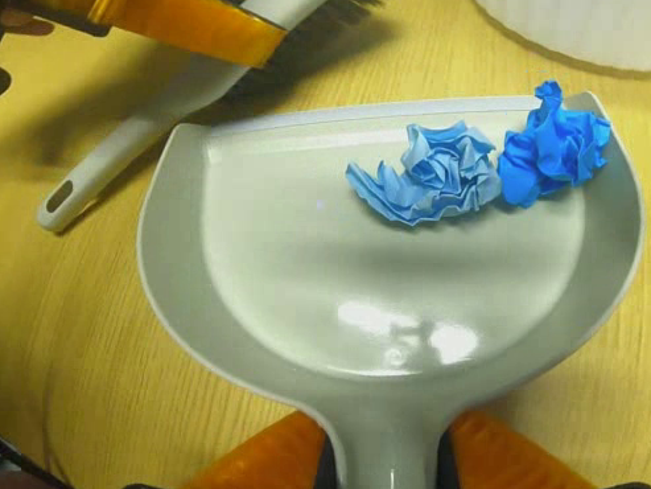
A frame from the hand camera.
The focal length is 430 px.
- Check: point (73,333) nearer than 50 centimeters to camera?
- yes
